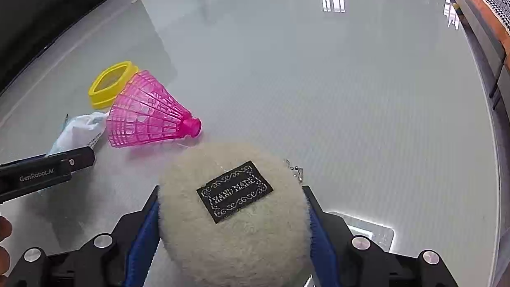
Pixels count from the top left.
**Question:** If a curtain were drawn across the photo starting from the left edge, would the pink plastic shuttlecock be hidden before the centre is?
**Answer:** yes

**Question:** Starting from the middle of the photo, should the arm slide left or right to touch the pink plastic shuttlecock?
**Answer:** left

